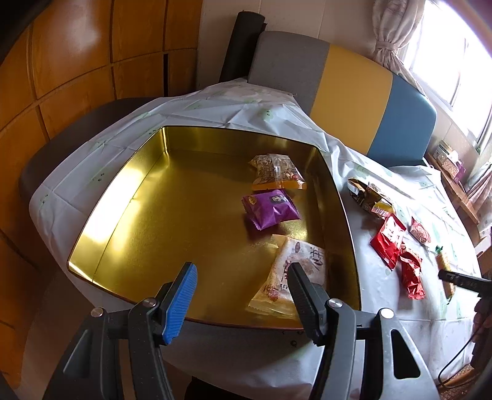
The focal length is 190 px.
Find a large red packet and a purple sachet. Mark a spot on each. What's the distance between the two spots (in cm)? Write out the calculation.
Large red packet: pixel (386, 242), depth ≈ 23.1 cm
Purple sachet: pixel (267, 209), depth ≈ 21.2 cm
Offset across the image ≈ 20.5 cm
Depth offset = 23.1 − 21.2 = 1.9 cm
Distance = √(offset across the image² + depth offset²) = √(20.5² + 1.9²) = 20.6 cm
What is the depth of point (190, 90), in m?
1.150
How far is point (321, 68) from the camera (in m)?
0.673
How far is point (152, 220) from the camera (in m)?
0.223
